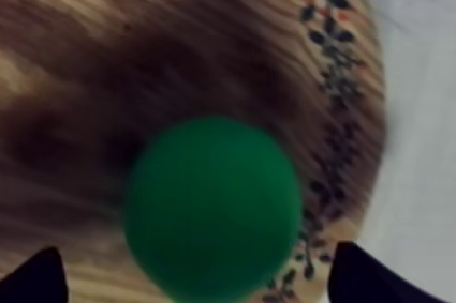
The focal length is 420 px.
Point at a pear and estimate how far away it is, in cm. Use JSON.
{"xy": [209, 213], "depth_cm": 12.2}
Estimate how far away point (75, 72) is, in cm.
14.7
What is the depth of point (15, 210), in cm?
16.2
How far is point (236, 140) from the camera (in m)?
0.13
